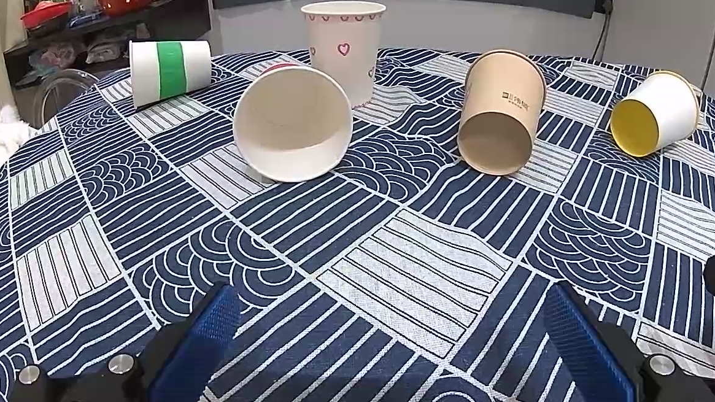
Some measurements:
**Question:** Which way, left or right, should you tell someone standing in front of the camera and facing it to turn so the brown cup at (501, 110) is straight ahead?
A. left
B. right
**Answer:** A.

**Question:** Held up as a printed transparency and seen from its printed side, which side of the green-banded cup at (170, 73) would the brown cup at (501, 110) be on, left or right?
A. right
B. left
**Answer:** A.

